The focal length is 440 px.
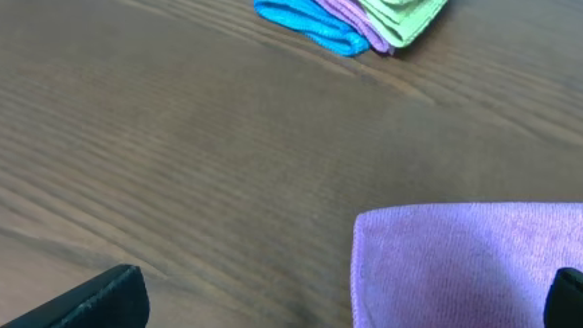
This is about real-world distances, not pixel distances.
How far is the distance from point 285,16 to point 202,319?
224 millimetres

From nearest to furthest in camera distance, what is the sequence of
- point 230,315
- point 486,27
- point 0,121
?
point 230,315
point 0,121
point 486,27

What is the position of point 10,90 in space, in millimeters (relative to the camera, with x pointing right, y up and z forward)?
(-180, 48, 298)

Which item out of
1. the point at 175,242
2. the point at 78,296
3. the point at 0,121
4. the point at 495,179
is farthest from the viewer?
the point at 0,121

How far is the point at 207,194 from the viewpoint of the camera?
9.96 inches

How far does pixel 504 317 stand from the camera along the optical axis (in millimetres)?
194

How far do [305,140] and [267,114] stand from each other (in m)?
0.032

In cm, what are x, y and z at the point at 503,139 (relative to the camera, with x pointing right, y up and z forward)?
(14.3, 1.7, 28.1)

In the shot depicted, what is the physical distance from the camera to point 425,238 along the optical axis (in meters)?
0.217

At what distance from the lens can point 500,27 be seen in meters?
0.356

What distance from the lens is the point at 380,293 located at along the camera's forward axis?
0.673 feet

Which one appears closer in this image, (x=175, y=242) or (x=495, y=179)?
(x=175, y=242)

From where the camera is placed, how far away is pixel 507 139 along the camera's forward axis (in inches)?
11.05

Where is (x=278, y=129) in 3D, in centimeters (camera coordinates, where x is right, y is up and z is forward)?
(-0.8, 2.2, 28.2)

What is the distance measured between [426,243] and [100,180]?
182 mm

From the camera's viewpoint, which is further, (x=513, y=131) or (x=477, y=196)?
(x=513, y=131)

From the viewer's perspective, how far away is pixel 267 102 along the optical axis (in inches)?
11.64

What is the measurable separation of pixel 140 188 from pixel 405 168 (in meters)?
0.154

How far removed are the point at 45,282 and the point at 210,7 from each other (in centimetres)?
23.3

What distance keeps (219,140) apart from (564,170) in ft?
0.731

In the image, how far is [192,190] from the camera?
0.255 meters

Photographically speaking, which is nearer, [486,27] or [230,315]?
[230,315]

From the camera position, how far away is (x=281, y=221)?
243mm
